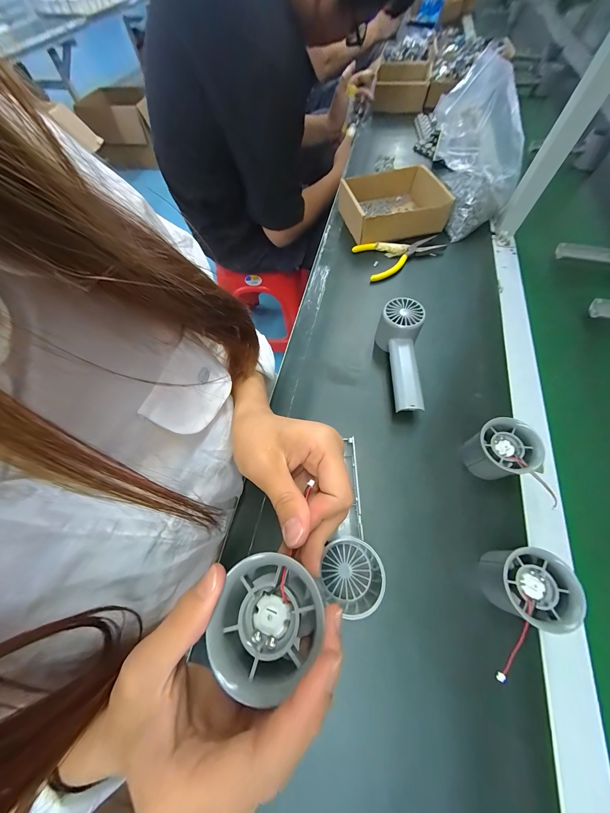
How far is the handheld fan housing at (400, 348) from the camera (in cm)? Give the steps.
Edge pixels: (400, 297), (398, 413)
Real size ≈ 15.2 cm
Size in pixels = √((400 − 398)² + (413 − 297)²) = 116 px
Focal length ≈ 270 px
Depth = focal length × real size / size in pixels = 270 × 15.2 / 116 = 35.4 cm
